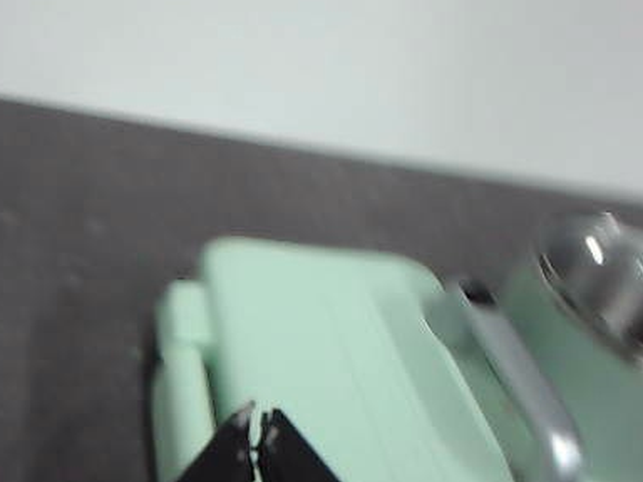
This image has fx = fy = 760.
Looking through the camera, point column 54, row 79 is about 70.2 centimeters away.
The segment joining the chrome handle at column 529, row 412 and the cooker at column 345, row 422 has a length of 8.7 centimeters.
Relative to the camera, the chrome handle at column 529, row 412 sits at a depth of 37.2 centimeters.
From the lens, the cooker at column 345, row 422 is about 37.4 centimeters away.
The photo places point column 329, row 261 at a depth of 48.7 centimeters.
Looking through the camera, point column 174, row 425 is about 36.2 centimeters away.
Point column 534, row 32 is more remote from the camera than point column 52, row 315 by 33.3 centimeters.
